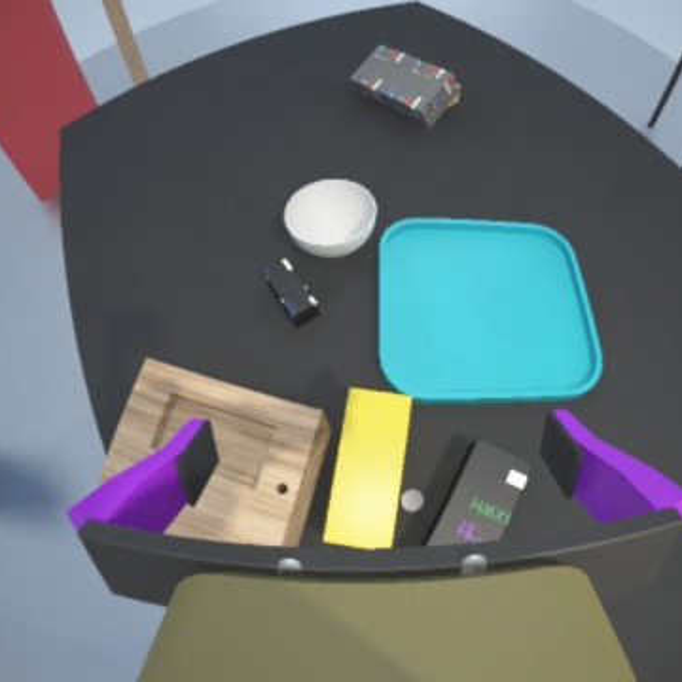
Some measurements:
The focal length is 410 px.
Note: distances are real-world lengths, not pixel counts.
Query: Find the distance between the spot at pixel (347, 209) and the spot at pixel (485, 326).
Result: 7.7 in
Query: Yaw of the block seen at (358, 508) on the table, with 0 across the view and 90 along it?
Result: 80 deg
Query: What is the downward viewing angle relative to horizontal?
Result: 64 deg
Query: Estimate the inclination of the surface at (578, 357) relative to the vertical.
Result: 89 deg
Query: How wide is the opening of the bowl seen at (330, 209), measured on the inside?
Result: 3.5 in
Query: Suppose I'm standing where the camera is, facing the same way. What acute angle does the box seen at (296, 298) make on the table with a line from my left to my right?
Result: 58 deg
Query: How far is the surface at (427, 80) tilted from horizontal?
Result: 32 deg
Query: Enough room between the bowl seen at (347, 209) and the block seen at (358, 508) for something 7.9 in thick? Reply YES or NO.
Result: NO
